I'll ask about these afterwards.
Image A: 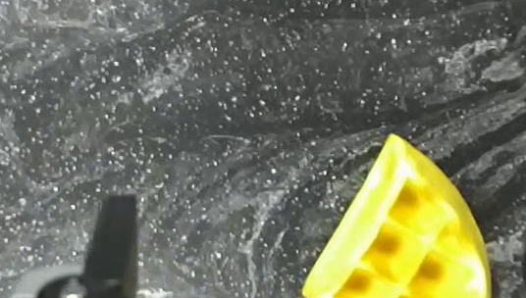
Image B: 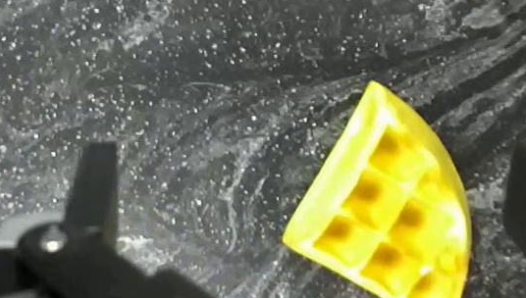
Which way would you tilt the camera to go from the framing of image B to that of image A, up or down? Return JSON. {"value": "up"}
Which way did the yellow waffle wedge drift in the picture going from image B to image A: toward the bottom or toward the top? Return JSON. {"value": "toward the bottom"}
